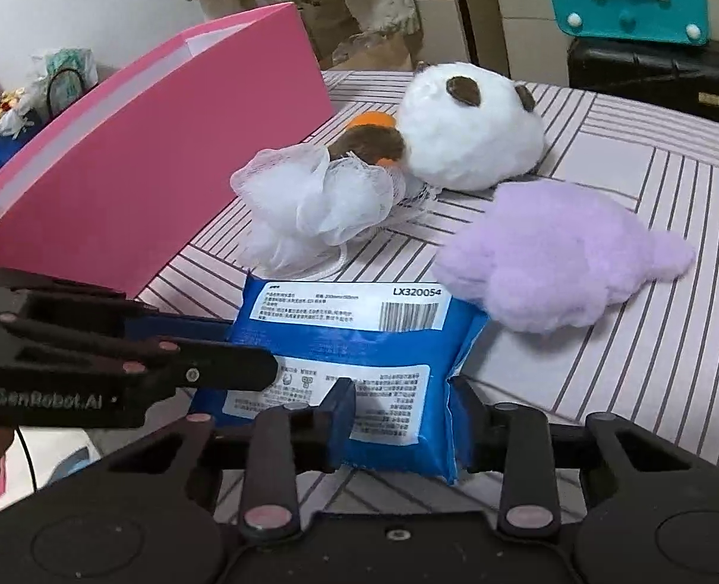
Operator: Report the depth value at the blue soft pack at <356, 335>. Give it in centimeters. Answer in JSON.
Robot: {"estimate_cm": 17.1}
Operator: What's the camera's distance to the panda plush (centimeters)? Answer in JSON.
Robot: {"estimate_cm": 20.2}
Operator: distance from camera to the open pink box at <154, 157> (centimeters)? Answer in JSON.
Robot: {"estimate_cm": 25.7}
